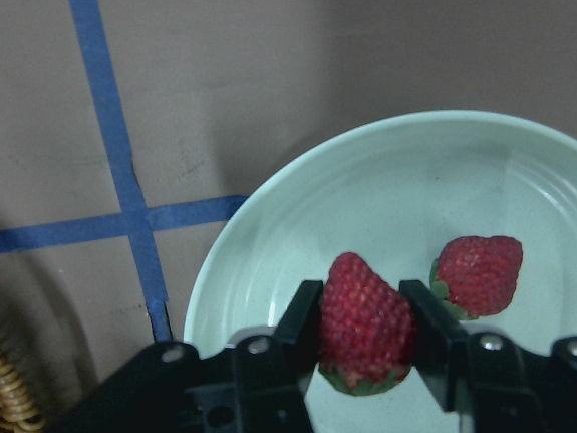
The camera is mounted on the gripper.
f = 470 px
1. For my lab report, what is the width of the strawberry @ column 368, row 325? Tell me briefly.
Probably around 2.7 cm.
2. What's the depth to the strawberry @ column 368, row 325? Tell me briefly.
Somewhere near 13.1 cm.
